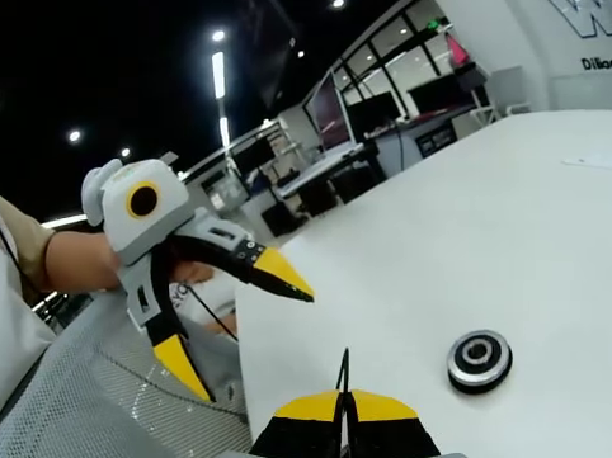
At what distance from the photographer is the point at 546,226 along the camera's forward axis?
20.0 centimetres

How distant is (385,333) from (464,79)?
2485 millimetres

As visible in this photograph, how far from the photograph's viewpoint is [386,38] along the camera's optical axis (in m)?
3.06

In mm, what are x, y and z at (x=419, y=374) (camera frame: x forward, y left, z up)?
(156, -78, -102)

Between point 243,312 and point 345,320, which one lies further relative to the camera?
point 243,312

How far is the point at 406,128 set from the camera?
1895mm

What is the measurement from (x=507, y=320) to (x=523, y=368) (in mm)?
47

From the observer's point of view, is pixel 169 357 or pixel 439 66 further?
pixel 439 66

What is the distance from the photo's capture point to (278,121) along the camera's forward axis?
471.8cm

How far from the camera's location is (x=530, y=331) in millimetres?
126

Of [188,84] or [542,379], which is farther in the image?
[188,84]

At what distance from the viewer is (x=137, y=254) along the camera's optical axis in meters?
0.18

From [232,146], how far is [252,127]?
59.4cm

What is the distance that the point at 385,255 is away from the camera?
33.6 centimetres

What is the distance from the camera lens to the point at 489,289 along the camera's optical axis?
0.607 ft

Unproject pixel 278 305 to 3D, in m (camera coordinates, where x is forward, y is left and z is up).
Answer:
(0.370, 0.040, -0.107)

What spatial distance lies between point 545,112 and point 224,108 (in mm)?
4047

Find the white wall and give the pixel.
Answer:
(532,48)
